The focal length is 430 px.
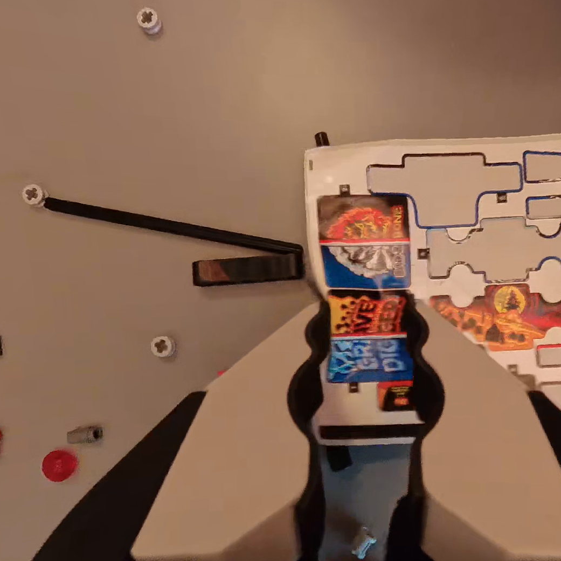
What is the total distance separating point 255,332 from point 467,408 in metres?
0.094

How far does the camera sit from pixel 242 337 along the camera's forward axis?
0.162m

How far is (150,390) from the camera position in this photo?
166mm

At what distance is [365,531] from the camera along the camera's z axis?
135mm

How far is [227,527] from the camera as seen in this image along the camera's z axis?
64mm

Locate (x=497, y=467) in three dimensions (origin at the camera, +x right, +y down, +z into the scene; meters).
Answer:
(0.038, 0.033, 0.066)

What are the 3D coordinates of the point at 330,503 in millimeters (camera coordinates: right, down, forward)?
(18, 80, 143)

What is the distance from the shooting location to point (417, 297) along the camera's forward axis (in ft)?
0.481

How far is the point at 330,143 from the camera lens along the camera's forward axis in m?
0.168

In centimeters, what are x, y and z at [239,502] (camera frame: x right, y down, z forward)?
(-0.6, 3.6, 6.8)

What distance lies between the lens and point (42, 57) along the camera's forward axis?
0.199m

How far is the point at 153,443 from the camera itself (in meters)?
0.083

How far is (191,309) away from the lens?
0.552ft

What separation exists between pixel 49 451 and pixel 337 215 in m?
0.135
